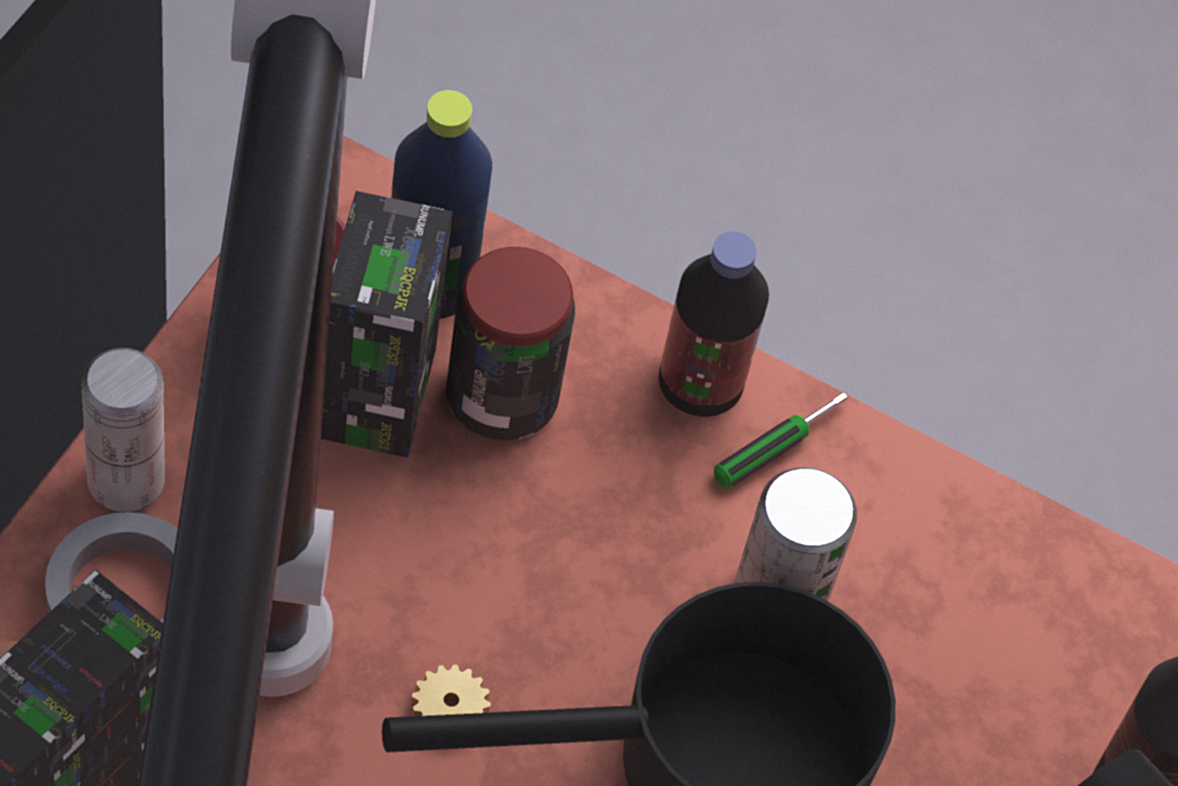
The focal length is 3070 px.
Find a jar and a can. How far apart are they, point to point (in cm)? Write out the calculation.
Jar: pixel (510, 343), depth ~ 207.2 cm
Can: pixel (800, 532), depth ~ 202.1 cm
Gap in the image plane ~ 23.0 cm
Depth gap = 207.2 - 202.1 = 5.1 cm
Distance = sqrt(gap in the image plane**2 + depth gap**2) = sqrt(23.0**2 + 5.1**2) = 23.6 cm
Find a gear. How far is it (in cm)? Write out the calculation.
Pixel: (451, 690)
Opposite edges: (415, 691), (481, 688)
Size in pixels = sqrt((481 - 415)**2 + (691 - 688)**2) = 66 px
Real size ~ 4.4 cm
Depth = focal length * real size / size in pixels = 3070 * 4.4 / 66 = 204.7 cm
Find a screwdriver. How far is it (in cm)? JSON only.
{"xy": [768, 446], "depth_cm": 217.6}
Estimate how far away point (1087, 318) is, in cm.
311.3
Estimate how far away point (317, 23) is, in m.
1.523
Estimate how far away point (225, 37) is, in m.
3.186
